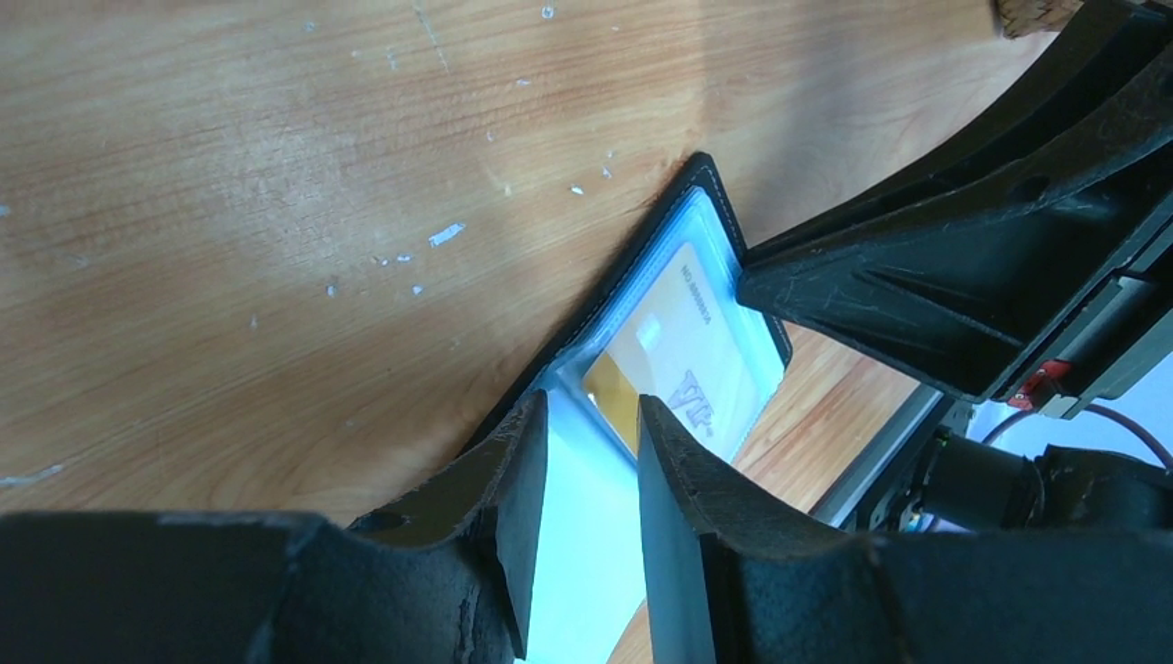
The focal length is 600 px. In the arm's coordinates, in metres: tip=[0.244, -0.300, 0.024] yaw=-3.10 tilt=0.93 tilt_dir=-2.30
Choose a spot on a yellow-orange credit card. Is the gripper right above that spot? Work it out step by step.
Yellow-orange credit card: pixel (670, 358)
Where the gripper would land: (570, 398)
Error right in the picture ≈ 0.039 m
Error up in the picture ≈ 0.002 m
Picture right, in the arm's axes = (cos(yaw), sin(yaw)) = (cos(-3.10), sin(-3.10)) = (-0.999, -0.042)
Picture up, in the arm's axes = (-sin(yaw), cos(yaw)) = (0.042, -0.999)
Move = error right × picture right + error up × picture up = 0.039 × (-0.999, -0.042) + 0.002 × (0.042, -0.999) = (-0.039, -0.004) m
Goal = tip + move = (0.244, -0.300) + (-0.039, -0.004) = (0.205, -0.304) m
Length of the move = √((-0.039)² + (-0.004)²) = 0.039 m
Lined up (within 0.02 m)? 0.039 ≥ 0.02, so no
